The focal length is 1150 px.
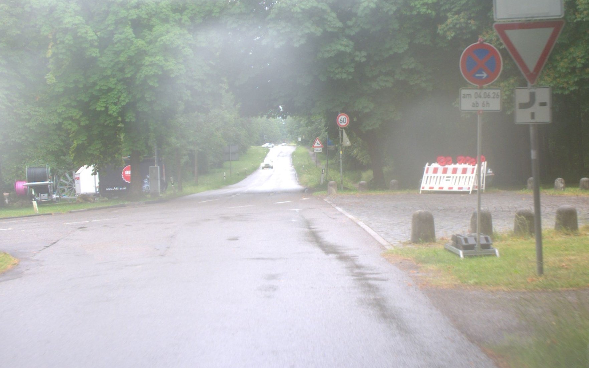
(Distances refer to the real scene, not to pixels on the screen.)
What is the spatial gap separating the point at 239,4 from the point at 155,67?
25.3ft

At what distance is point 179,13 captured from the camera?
169ft

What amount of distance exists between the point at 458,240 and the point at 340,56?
32.5 metres

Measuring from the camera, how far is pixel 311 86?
5213cm

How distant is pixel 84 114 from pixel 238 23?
823 cm

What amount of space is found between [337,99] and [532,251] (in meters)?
35.3

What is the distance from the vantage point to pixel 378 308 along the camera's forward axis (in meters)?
11.3

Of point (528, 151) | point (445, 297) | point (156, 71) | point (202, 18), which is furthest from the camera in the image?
point (528, 151)

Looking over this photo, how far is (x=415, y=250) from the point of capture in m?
16.8

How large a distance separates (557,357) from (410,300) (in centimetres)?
423

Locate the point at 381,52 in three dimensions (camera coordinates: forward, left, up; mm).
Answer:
(51828, -3926, 5924)

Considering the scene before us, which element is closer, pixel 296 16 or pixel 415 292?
pixel 415 292

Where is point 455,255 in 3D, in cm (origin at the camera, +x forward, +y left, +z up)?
(1613, -226, -100)

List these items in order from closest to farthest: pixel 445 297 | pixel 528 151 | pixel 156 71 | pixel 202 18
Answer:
pixel 445 297
pixel 156 71
pixel 202 18
pixel 528 151

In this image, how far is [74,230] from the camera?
28.2 metres

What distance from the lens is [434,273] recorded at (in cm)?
1441

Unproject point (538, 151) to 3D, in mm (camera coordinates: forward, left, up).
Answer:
(60942, -12983, 1700)

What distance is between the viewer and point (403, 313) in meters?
11.0

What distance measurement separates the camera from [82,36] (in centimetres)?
5066

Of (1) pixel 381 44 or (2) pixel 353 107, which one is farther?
(2) pixel 353 107

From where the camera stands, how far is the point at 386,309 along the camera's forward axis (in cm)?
1120

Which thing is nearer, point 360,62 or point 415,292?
point 415,292

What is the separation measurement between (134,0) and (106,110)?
5.34 m
